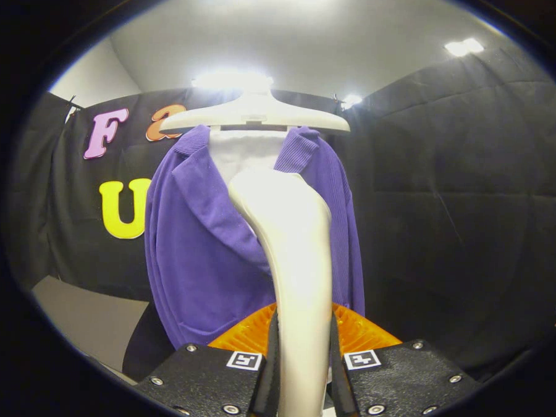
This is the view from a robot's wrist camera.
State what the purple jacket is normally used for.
Wearing over other clothes
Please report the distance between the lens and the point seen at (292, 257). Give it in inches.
Roughly 4.7 in.
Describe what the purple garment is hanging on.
The purple garment is hanging on a white hanger.
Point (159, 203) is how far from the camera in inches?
Roughly 12.0 in.
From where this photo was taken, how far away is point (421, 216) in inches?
Roughly 23.7 in.
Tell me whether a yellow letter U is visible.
Yes, a yellow letter U is visible.
